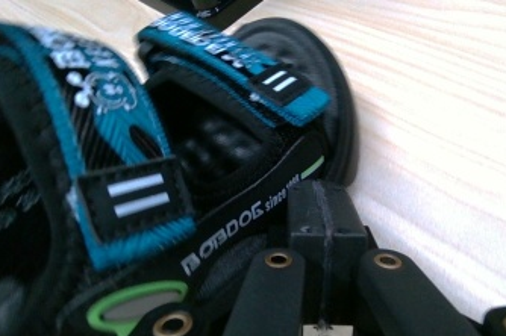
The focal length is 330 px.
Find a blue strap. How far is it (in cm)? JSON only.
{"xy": [124, 176], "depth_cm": 5.8}
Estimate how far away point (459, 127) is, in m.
0.146
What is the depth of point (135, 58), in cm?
20.2
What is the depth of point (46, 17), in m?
0.239
